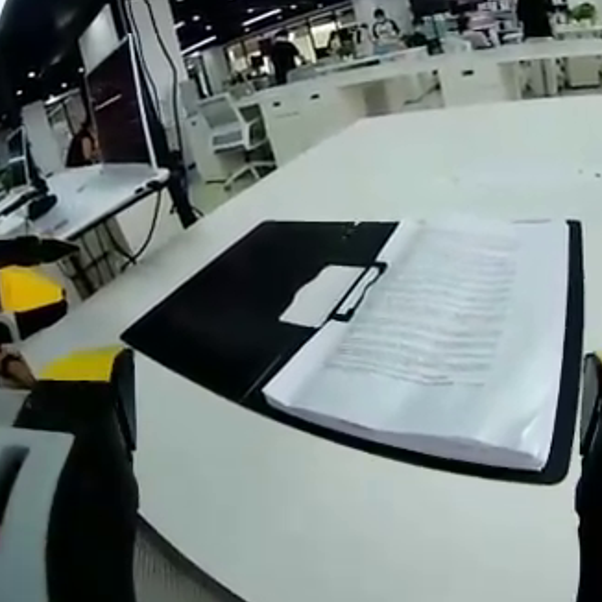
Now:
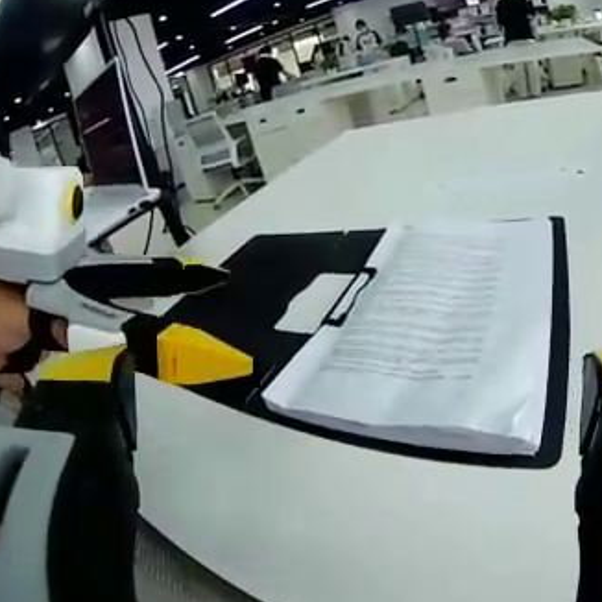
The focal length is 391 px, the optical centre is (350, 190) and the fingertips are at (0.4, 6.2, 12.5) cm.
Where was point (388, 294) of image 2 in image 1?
[398, 292]
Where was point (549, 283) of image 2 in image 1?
[564, 288]
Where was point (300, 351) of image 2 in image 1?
[304, 346]
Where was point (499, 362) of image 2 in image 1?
[511, 370]
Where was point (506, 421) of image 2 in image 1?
[515, 434]
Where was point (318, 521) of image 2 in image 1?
[316, 526]
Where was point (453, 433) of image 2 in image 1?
[460, 443]
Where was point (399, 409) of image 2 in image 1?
[406, 414]
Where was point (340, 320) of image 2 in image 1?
[347, 315]
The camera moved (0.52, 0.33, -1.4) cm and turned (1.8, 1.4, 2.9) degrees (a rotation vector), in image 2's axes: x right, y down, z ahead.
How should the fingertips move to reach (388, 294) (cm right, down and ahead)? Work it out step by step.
In image 1: (398, 292)
Lens distortion: small
Corrected for the turn = (398, 292) rotated by (-1.8, -1.4, -2.9) degrees = (394, 303)
Shift in y = 303 − 294 = 9 px, too small to triangulate
Depth ≈ 38.1 cm
Right of the camera ≈ 3.8 cm
Down from the camera ≈ 10.4 cm
From the fingertips = (right, down, depth) − fingertips = (3.8, 10.4, 38.1) − (0.4, 6.2, 12.5) = (3.4, 4.2, 25.6) cm
Is that point where the fingertips would close? no
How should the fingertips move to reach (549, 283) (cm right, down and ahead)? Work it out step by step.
In image 1: (564, 288)
Lens distortion: too large to triangulate
Depth ≈ 31.9 cm
Right of the camera ≈ 18.3 cm
Down from the camera ≈ 8.6 cm
From the fingertips = (right, down, depth) − fingertips = (18.3, 8.6, 31.9) − (0.4, 6.2, 12.5) = (17.9, 2.4, 19.4) cm
Is that point where the fingertips would close? no
